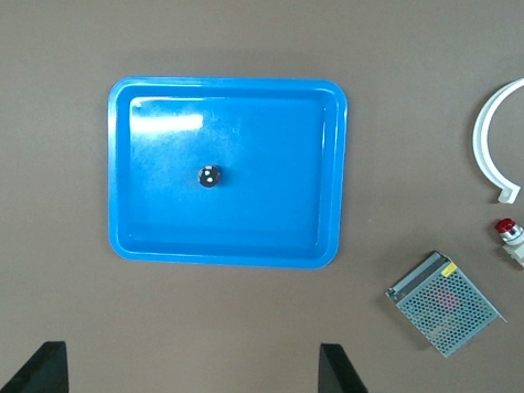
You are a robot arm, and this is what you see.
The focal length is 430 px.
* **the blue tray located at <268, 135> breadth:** 33.3 centimetres
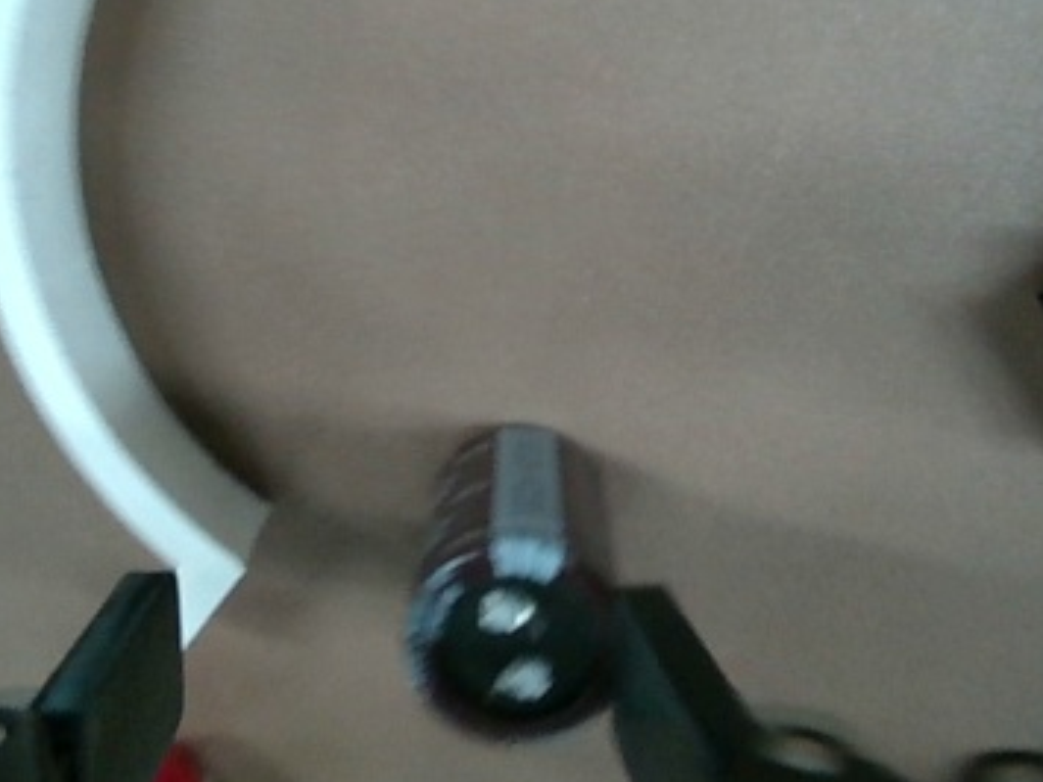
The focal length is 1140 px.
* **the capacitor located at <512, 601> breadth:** 2.4 centimetres
